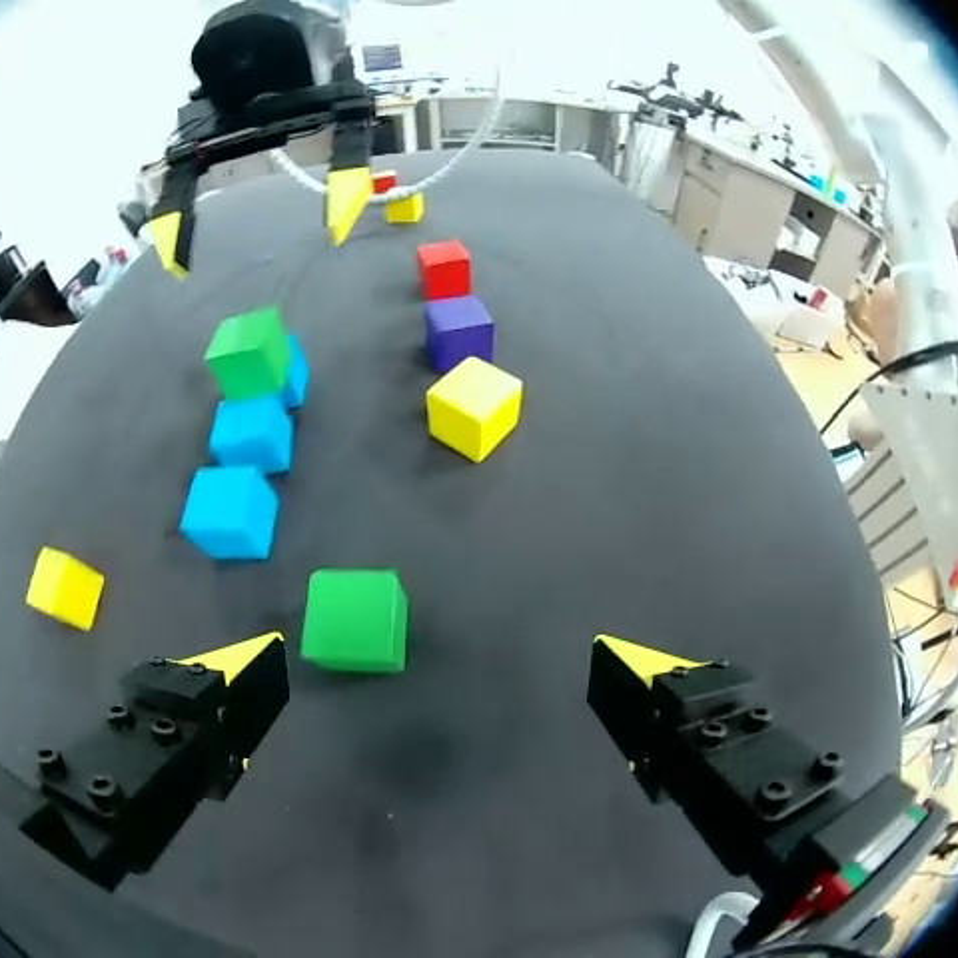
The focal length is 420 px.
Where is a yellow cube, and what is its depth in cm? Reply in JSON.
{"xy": [478, 400], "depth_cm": 17.8}
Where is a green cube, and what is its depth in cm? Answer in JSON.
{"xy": [358, 607], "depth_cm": 13.5}
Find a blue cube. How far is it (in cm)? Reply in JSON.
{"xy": [232, 503], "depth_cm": 15.9}
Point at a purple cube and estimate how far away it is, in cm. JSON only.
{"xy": [460, 324], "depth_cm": 20.7}
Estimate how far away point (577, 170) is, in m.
0.461
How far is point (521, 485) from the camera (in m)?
0.189
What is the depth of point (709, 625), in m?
0.146
